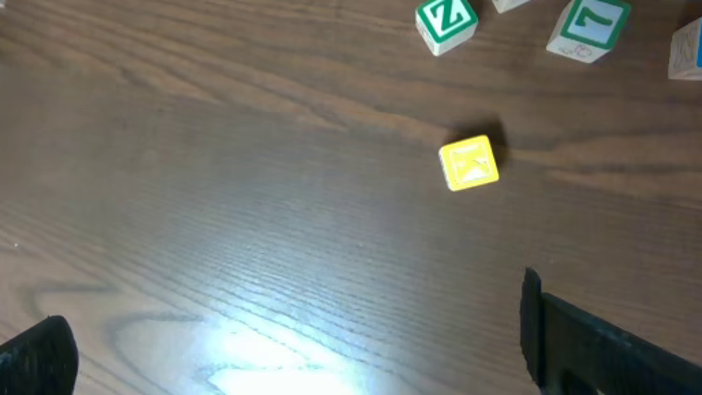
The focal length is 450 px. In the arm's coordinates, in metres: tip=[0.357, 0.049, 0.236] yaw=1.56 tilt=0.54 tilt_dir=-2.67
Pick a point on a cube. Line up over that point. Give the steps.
Cube: pixel (447, 19)
Where the gripper would land: (376, 242)
Gap right in the picture ~ 0.049 m
Gap up in the picture ~ 0.150 m
Picture right, in the arm's axes = (cos(yaw), sin(yaw)) = (cos(1.56), sin(1.56)) = (0.011, 1.000)
Picture up, in the arm's axes = (-sin(yaw), cos(yaw)) = (-1.000, 0.011)
Move = gap right * picture right + gap up * picture up = 0.049 * (0.011, 1.000) + 0.150 * (-1.000, 0.011) = (-0.149, 0.051) m
Target = tip + move = (0.357, 0.049) + (-0.149, 0.051) = (0.208, 0.100) m
Distance to move = sqrt((-0.149)**2 + 0.051**2) = 0.157 m
Lined up before moving (within 0.02 m)? 0.157 >= 0.02, so no
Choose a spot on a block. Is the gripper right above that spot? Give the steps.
Block: pixel (593, 19)
Where the gripper would land: (376, 242)
Gap right in the picture ~ 0.133 m
Gap up in the picture ~ 0.140 m
Picture right, in the arm's axes = (cos(yaw), sin(yaw)) = (cos(1.56), sin(1.56)) = (0.011, 1.000)
Picture up, in the arm's axes = (-sin(yaw), cos(yaw)) = (-1.000, 0.011)
Move = gap right * picture right + gap up * picture up = 0.133 * (0.011, 1.000) + 0.140 * (-1.000, 0.011) = (-0.139, 0.135) m
Target = tip + move = (0.357, 0.049) + (-0.139, 0.135) = (0.218, 0.184) m
Distance to move = sqrt((-0.139)**2 + 0.135**2) = 0.194 m
Lined up (within 0.02 m)? 0.194 >= 0.02, so no
